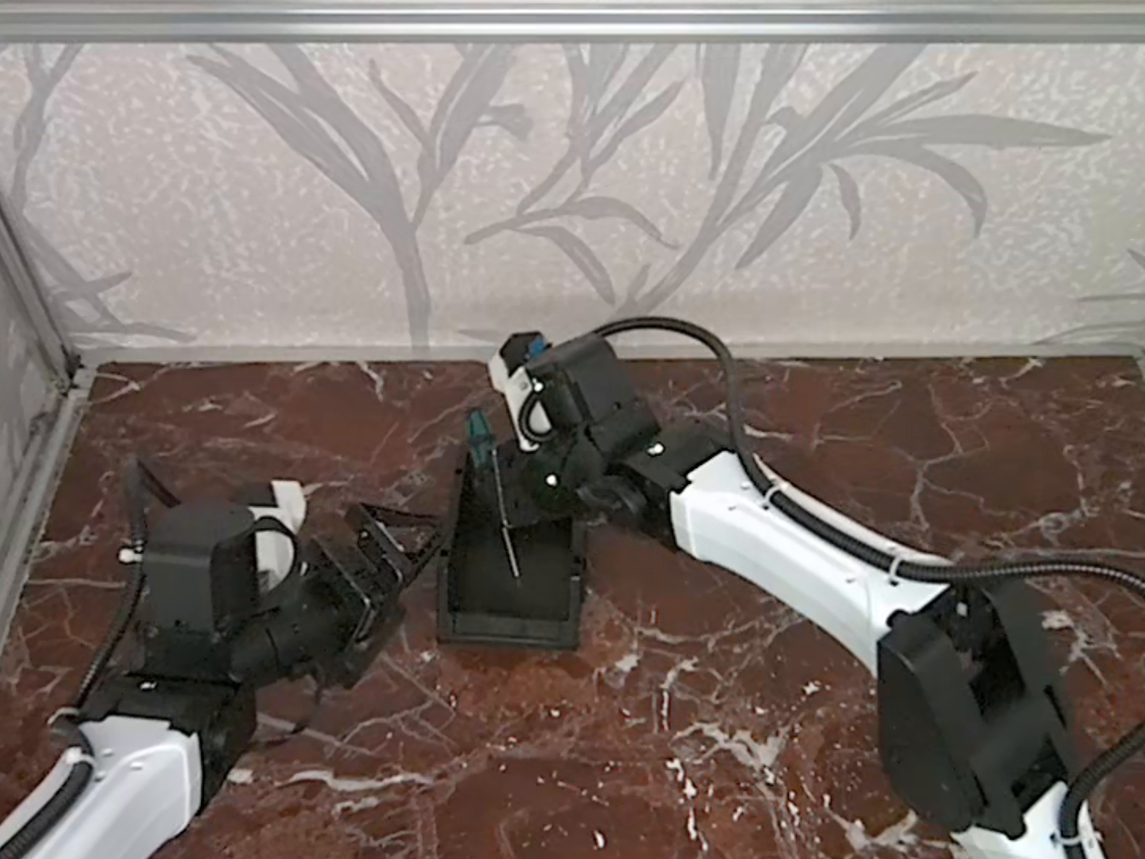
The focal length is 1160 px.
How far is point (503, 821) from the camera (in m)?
0.92
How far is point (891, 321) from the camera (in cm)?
125.9
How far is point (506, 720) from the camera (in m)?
0.97
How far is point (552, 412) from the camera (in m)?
0.82
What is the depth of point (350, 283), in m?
1.21
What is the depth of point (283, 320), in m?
1.25
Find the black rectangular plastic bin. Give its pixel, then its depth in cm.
(547, 625), 98.0 cm
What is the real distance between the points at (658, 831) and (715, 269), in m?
0.58
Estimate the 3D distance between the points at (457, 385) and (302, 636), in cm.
51.1
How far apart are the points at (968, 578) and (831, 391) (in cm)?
61.5
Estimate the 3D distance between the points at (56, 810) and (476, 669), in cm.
49.2
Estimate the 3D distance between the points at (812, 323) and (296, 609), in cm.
71.3
